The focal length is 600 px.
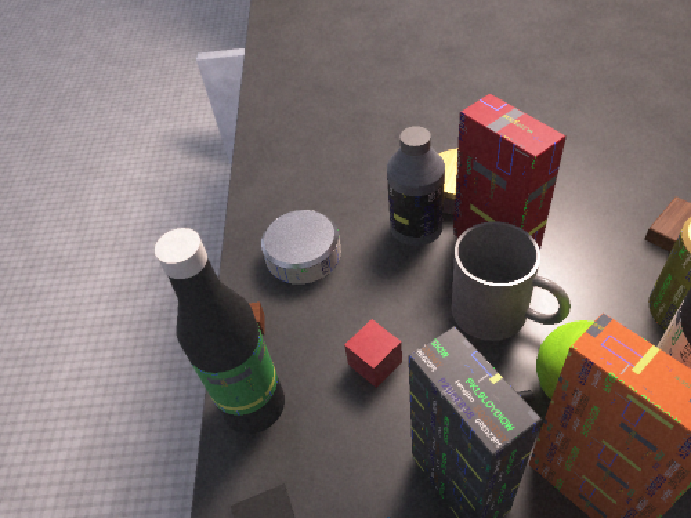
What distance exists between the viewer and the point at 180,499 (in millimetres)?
1408

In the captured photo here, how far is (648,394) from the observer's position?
1.117ft

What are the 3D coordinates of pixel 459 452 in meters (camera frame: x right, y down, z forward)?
(0.075, 0.126, 0.397)

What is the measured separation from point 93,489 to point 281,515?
1.134m

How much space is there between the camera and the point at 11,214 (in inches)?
81.87

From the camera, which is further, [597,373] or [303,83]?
[303,83]

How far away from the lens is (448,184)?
68.1 cm

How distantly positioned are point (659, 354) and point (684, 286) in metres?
0.204

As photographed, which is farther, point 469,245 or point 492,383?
point 469,245

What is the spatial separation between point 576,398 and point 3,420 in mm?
1612

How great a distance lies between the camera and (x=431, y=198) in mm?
621

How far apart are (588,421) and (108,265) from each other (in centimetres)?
173.9

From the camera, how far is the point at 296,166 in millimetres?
778

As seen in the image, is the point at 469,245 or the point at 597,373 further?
the point at 469,245

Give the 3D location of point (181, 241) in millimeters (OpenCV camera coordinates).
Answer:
(-107, -12, 397)

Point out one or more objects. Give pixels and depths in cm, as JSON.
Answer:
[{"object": "box", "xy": [630, 430], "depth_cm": 36.7}, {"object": "bottle", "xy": [220, 336], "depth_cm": 44.1}, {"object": "cube", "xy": [373, 352], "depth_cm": 55.2}]

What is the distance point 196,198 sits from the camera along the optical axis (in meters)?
2.040

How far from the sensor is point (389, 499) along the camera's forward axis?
0.506 meters
